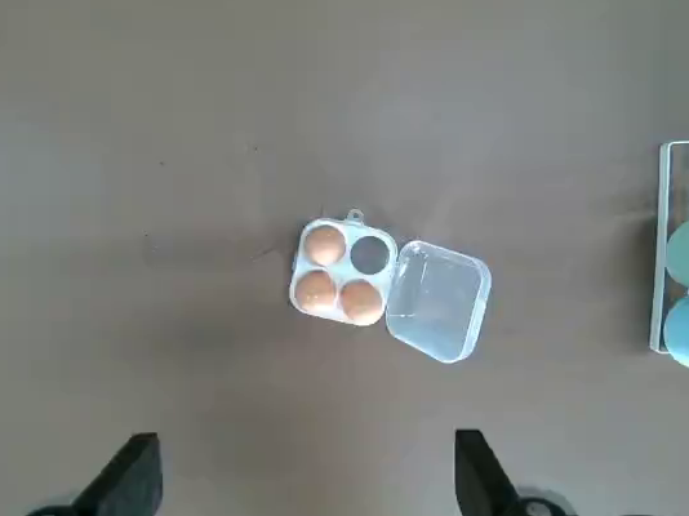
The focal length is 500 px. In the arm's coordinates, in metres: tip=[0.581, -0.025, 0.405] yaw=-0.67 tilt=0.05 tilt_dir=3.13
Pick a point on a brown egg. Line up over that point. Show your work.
Brown egg: pixel (361, 302)
Spot straight below the gripper: (345, 260)
Gap right in the picture ≈ 0.016 m
Gap up in the picture ≈ -0.037 m
Picture right, in the arm's axes = (cos(yaw), sin(yaw)) = (cos(-0.67), sin(-0.67)) = (0.784, -0.621)
Picture up, in the arm's axes = (-sin(yaw), cos(yaw)) = (0.621, 0.784)
Move = gap right × picture right + gap up × picture up = 0.016 × (0.784, -0.621) + (-0.037) × (0.621, 0.784) = (-0.010, -0.039) m
Target = tip + move = (0.581, -0.025) + (-0.010, -0.039) = (0.571, -0.064) m
Distance to move = √((-0.010)² + (-0.039)²) = 0.040 m
Already lined up (within 0.02 m)? 0.040 ≥ 0.02, so no
